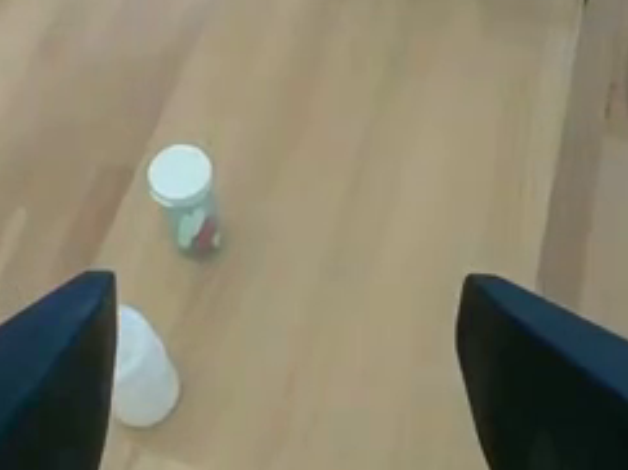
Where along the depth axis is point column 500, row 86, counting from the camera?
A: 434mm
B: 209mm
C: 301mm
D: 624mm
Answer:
A
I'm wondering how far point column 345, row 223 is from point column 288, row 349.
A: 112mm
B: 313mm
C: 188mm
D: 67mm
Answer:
D
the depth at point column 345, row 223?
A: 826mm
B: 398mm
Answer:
B
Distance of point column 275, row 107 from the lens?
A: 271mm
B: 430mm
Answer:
B
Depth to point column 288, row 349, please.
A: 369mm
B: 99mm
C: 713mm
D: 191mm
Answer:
A
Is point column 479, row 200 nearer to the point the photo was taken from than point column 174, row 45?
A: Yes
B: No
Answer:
A
